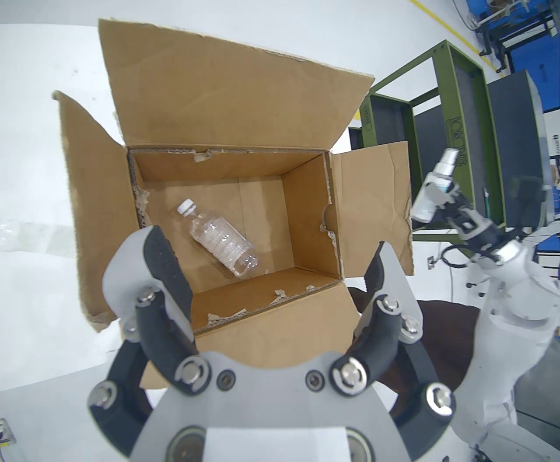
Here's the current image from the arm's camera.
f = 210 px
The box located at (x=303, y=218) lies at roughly 44.8 centimeters from the camera.
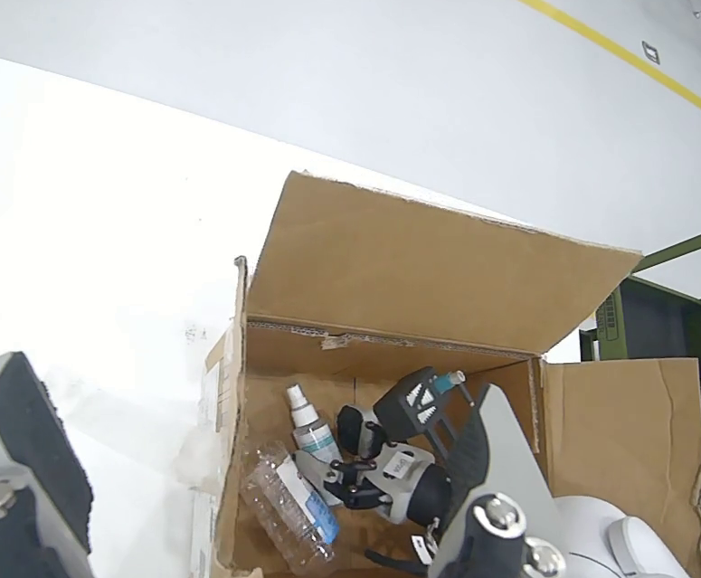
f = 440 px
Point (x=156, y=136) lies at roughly 51.4 centimeters from the camera.
